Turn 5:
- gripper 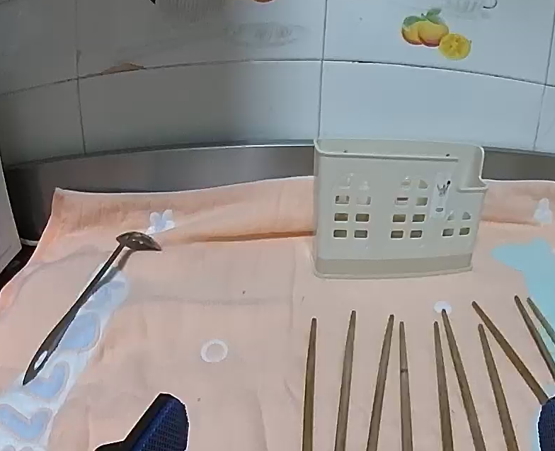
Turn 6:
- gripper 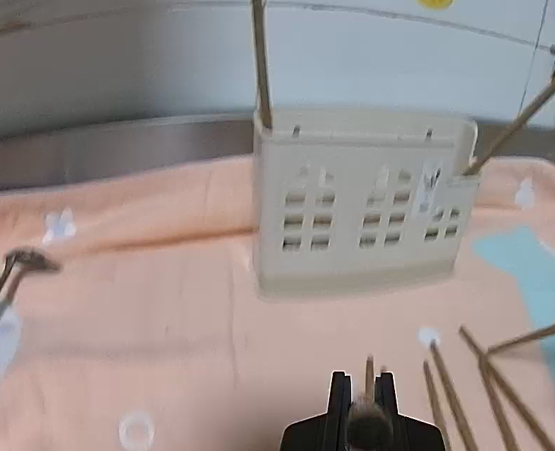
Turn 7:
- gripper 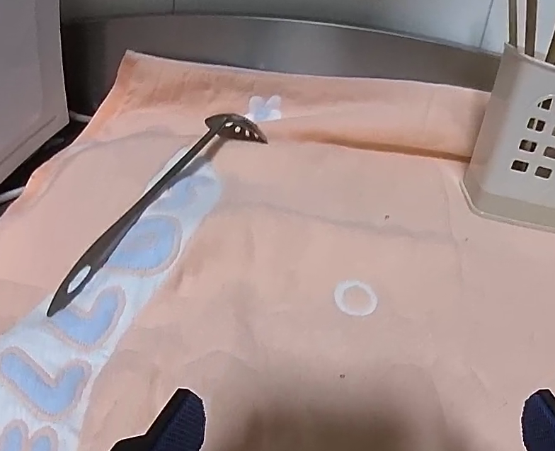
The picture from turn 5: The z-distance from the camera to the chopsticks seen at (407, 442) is 27 centimeters.
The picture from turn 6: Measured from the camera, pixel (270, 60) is 42 centimeters away.
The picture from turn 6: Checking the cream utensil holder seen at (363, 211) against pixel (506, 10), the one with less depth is the cream utensil holder seen at (363, 211).
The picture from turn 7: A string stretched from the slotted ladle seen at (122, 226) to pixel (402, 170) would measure 25 centimeters.
